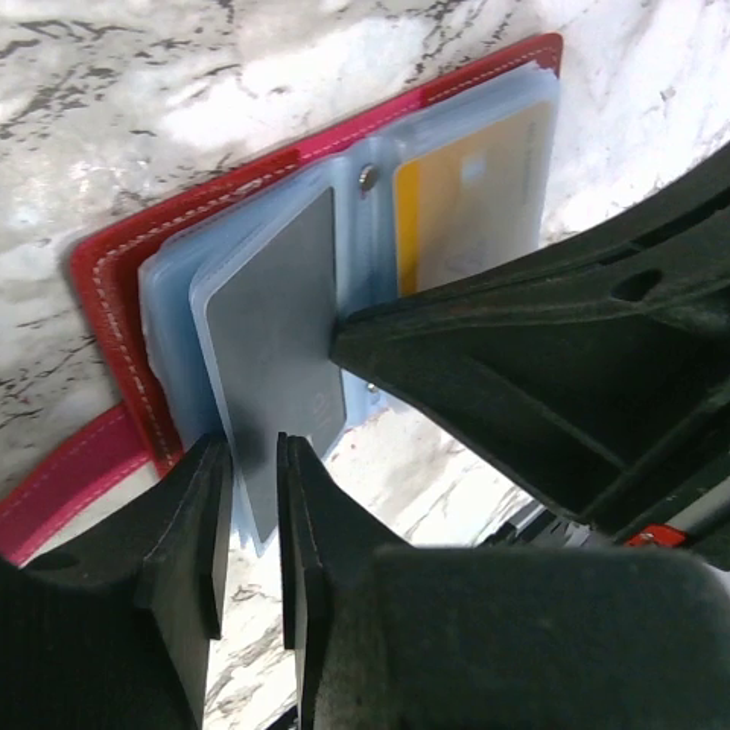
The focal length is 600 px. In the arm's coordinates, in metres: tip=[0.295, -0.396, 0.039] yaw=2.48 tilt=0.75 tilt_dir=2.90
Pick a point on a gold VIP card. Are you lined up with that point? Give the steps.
Gold VIP card: pixel (467, 196)
Going straight down, the gripper lands at: (246, 440)
Offset right in the image ~ 0.082 m
Offset up in the image ~ 0.046 m
Image right, in the arm's axes = (cos(yaw), sin(yaw)) = (cos(2.48), sin(2.48)) = (-0.789, 0.614)
Image up, in the arm's axes = (-sin(yaw), cos(yaw)) = (-0.614, -0.789)
Move = offset right * image right + offset up * image up = 0.082 * (-0.789, 0.614) + 0.046 * (-0.614, -0.789) = (-0.093, 0.014) m
New position = tip + move = (0.295, -0.396) + (-0.093, 0.014) = (0.202, -0.382) m
Length of the move = sqrt((-0.093)**2 + 0.014**2) = 0.094 m
Lined up (within 0.02 m)? 0.094 >= 0.02, so no
